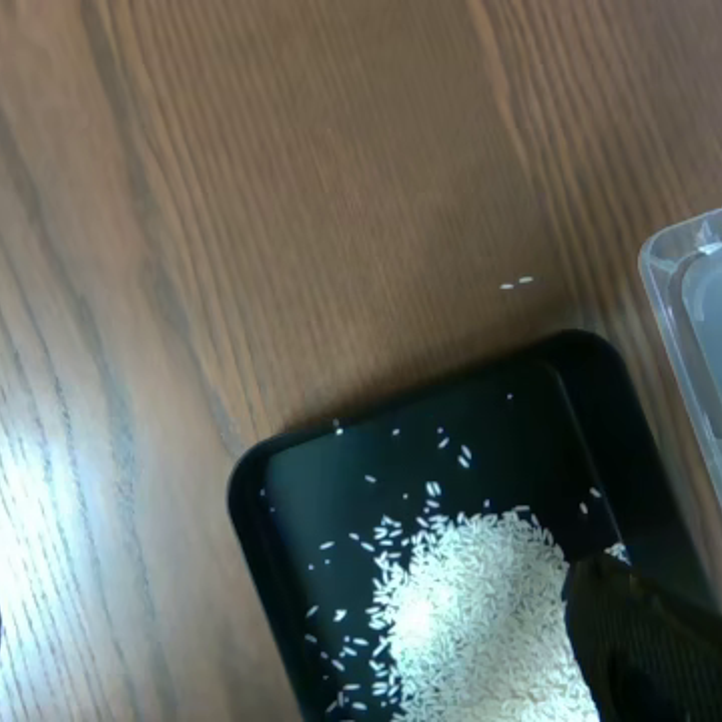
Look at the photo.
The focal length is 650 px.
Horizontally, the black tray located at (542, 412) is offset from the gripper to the right.
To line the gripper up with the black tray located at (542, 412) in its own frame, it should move 5 in right and 4 in down.
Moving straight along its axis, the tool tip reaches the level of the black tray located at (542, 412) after 8 in.
